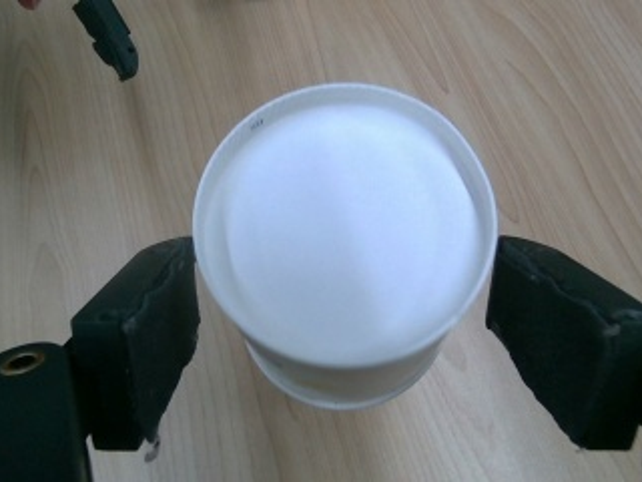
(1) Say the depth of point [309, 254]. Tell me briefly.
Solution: The estimated depth of point [309, 254] from the camera is 10.9 centimetres.
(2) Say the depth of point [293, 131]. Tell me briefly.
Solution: The estimated depth of point [293, 131] from the camera is 11.7 centimetres.
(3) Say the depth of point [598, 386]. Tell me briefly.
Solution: The estimated depth of point [598, 386] from the camera is 6.9 centimetres.
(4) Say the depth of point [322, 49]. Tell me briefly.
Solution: The estimated depth of point [322, 49] from the camera is 30.9 centimetres.
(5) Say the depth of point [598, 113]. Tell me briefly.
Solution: The estimated depth of point [598, 113] from the camera is 27.8 centimetres.
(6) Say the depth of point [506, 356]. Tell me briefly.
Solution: The estimated depth of point [506, 356] from the camera is 23.7 centimetres.
